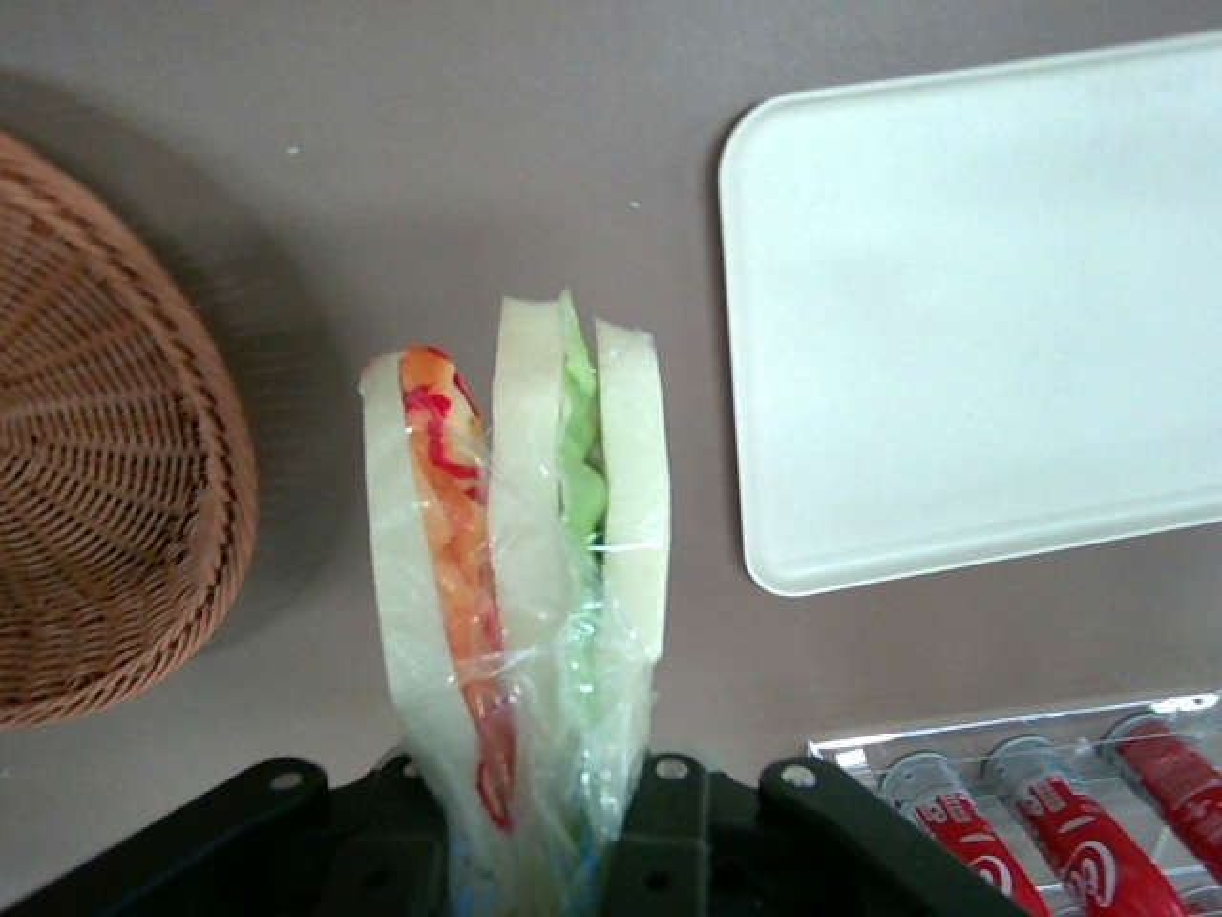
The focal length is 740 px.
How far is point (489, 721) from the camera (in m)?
0.103
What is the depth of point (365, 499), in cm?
39.1
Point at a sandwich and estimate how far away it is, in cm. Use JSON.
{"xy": [518, 575], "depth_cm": 10.6}
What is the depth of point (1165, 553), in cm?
46.5
